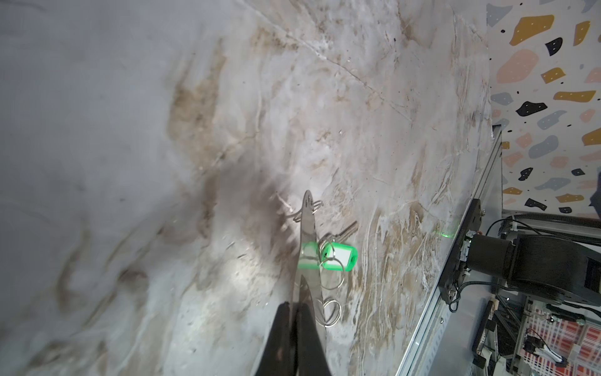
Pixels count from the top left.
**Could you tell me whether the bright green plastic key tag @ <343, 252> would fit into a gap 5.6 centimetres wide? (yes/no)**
Yes.

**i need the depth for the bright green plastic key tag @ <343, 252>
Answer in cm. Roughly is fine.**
19

